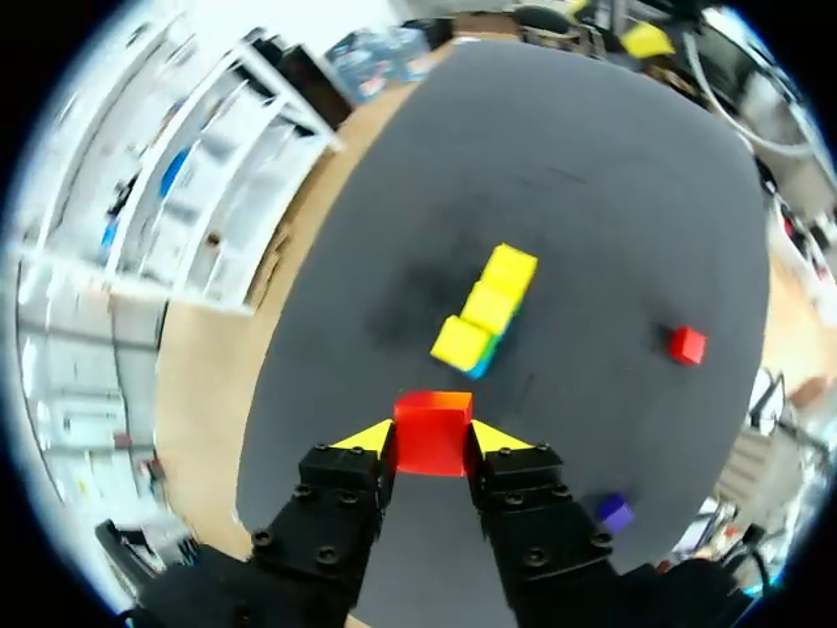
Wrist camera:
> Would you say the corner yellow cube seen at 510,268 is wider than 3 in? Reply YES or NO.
NO
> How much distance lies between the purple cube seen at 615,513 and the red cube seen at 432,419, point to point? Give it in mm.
258 mm
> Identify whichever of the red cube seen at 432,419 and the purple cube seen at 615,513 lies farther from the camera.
The purple cube
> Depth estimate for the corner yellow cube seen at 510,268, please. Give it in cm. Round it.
20 cm
